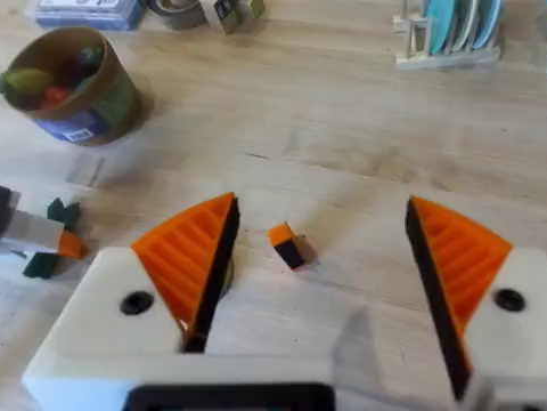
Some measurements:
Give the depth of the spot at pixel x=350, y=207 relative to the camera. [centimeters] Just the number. 46.7
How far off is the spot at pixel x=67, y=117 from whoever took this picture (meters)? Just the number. 0.523
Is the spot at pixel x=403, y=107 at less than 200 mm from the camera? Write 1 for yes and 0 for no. 0
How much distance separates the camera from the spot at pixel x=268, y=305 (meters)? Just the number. 0.445
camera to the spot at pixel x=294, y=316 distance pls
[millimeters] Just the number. 433
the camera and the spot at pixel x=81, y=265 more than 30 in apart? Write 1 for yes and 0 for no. 0
